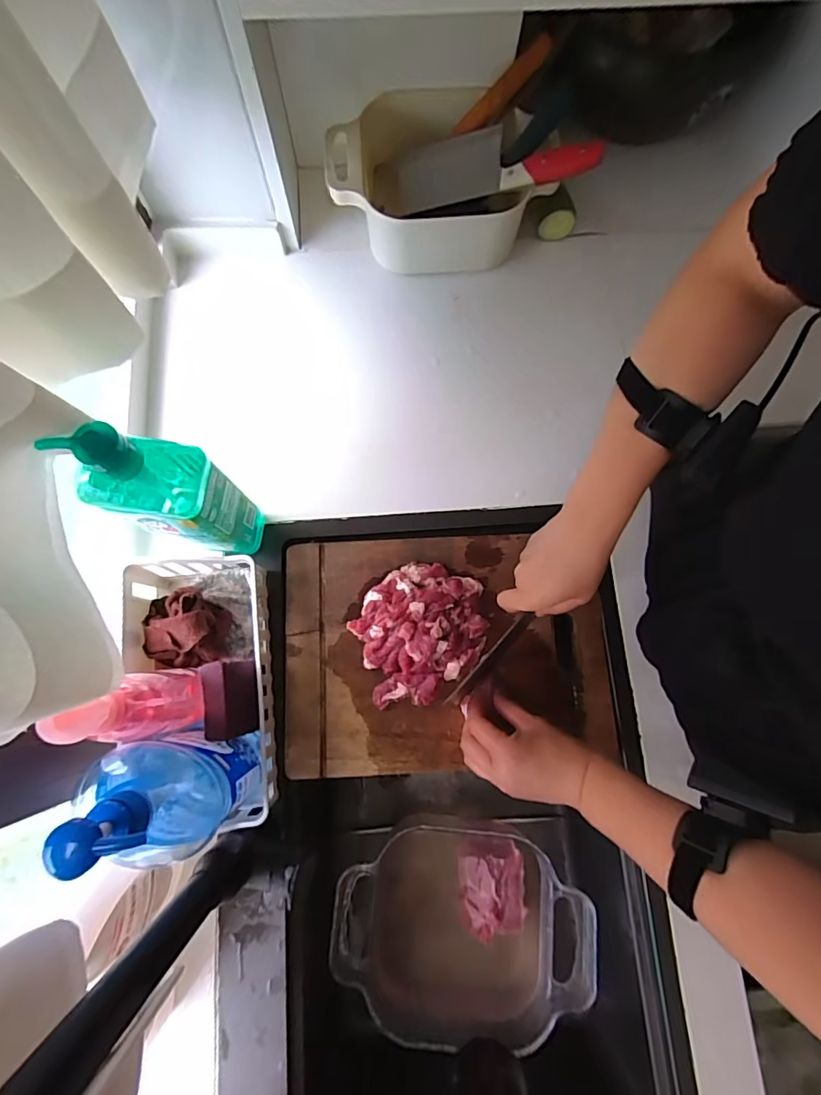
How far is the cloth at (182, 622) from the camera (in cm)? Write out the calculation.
Opposite edges: (142, 627), (231, 627)
True size ~ 9.3 cm
Apparent size = 231 - 142 = 89 px
Focal length ~ 480 px
Depth = focal length * true size / apparent size = 480 * 9.3 / 89 = 50.2 cm
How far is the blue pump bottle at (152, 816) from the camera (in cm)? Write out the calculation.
Opposite edges: (49, 833), (262, 796)
True size ~ 17.4 cm
Apparent size = sqrt((262 - 49)**2 + (833 - 796)**2) = 216 px
Depth = focal length * true size / apparent size = 480 * 17.4 / 216 = 38.7 cm
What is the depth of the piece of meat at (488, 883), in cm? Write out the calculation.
Opposite edges: (480, 837), (487, 943)
True size ~ 14.0 cm
Apparent size = sqrt((487 - 480)**2 + (943 - 837)**2) = 106 px
Depth = focal length * true size / apparent size = 480 * 14.0 / 106 = 63.4 cm
